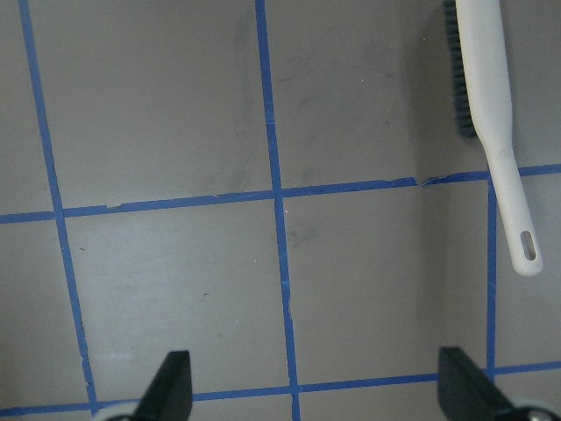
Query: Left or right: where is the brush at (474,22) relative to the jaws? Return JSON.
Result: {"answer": "right"}
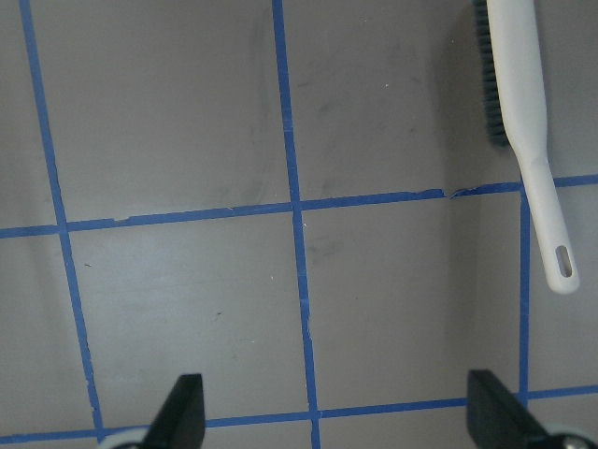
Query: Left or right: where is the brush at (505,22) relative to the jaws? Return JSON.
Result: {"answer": "right"}
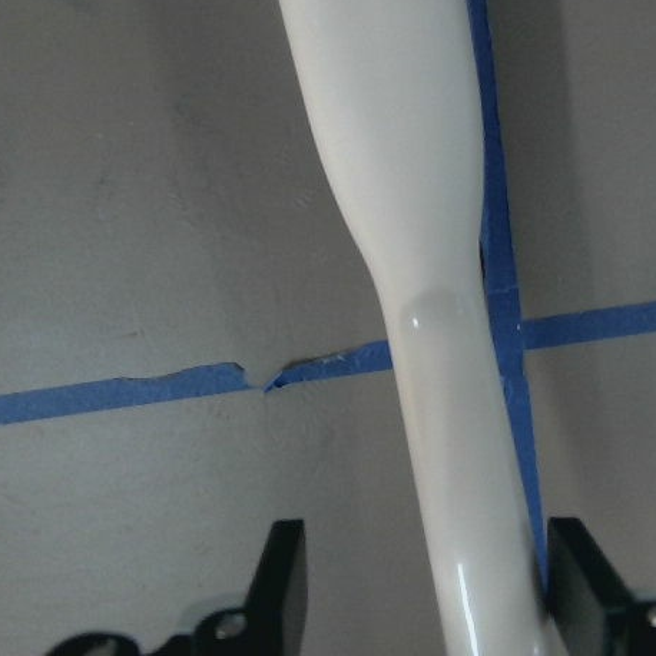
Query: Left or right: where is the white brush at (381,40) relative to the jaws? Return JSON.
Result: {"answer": "left"}
